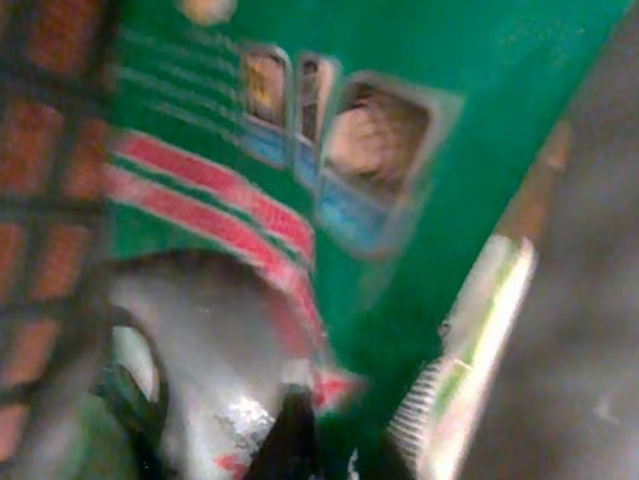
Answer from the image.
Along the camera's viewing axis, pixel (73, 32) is 14 cm out.
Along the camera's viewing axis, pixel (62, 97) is 14 cm out.
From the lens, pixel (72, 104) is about 15 cm away.
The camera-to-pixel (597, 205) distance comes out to 14 cm.
